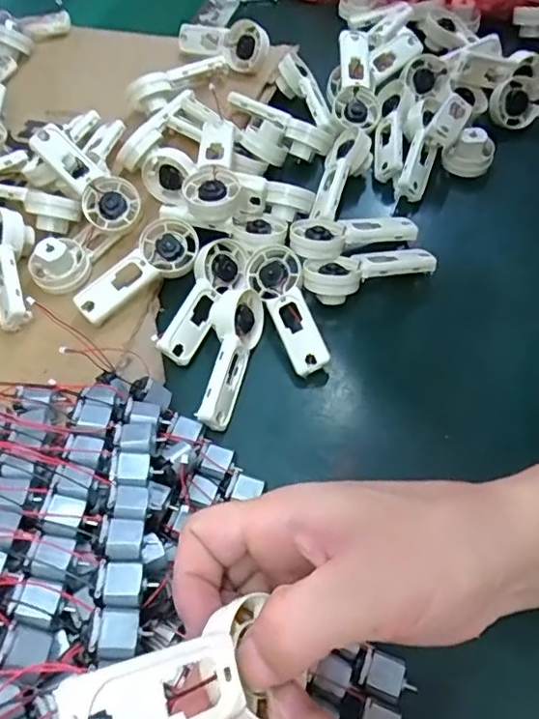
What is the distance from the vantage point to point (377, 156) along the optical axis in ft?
1.525

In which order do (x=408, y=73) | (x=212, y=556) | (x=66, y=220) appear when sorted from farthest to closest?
(x=408, y=73) > (x=66, y=220) > (x=212, y=556)

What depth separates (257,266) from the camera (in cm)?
39.5

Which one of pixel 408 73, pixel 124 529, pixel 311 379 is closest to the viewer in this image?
pixel 124 529

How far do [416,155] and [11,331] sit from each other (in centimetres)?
32.4

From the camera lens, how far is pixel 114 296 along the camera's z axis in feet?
1.234

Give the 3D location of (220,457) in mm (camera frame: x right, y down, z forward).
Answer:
(-29, 57, 331)

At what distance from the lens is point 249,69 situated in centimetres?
50.1

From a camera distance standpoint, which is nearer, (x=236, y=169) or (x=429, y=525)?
(x=429, y=525)

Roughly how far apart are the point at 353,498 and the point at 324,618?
45mm

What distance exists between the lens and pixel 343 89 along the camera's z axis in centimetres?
46.7

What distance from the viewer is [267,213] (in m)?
0.421

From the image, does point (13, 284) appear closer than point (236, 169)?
Yes

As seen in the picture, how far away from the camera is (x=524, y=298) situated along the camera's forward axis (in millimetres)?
397

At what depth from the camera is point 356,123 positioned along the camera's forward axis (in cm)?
46.7

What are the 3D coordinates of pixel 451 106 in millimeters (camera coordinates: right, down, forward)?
(143, -198, 444)

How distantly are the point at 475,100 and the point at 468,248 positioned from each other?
0.473ft

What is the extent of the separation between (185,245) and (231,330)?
0.080 m

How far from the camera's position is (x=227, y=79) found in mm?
504

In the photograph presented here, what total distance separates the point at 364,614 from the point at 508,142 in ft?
1.421

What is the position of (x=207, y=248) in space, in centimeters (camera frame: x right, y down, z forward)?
(-4.3, -7.6, 38.8)

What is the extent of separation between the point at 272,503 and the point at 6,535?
13.3 cm

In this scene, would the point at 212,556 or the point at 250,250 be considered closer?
the point at 212,556
